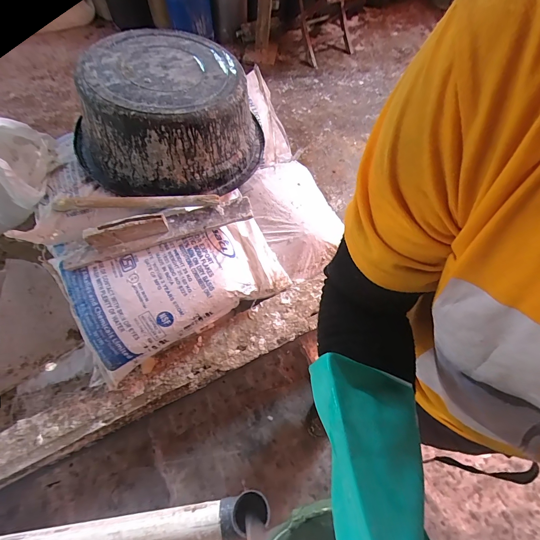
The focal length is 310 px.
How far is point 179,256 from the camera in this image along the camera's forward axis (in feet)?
3.08

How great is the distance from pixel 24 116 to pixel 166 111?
1732 millimetres

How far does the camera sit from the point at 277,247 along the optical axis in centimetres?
113.9

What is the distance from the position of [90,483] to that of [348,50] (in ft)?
9.34

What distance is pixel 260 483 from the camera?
1.07 m

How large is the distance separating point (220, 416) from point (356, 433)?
1.05 metres

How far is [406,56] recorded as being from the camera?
230.0 centimetres

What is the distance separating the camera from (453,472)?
109.5 cm

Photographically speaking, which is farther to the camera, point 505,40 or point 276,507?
point 276,507

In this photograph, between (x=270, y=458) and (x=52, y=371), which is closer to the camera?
(x=270, y=458)

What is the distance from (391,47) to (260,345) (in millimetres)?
2461

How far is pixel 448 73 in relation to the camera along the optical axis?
0.15 meters

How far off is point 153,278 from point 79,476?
743 millimetres

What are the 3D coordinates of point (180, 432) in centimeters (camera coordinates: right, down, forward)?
(-32.5, 58.8, 110.9)

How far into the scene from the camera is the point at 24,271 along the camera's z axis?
1.30 m

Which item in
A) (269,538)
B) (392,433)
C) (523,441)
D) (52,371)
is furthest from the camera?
(52,371)

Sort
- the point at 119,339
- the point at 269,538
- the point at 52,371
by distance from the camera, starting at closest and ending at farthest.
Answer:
the point at 269,538 < the point at 119,339 < the point at 52,371

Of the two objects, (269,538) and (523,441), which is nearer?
(523,441)

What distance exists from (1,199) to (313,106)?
1.75 m

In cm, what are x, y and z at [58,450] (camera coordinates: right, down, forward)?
(-59.0, 50.2, 85.4)

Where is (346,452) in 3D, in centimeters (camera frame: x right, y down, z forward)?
(5.1, 12.3, 20.5)

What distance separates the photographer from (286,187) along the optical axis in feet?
4.05

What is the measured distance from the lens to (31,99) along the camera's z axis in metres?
2.06
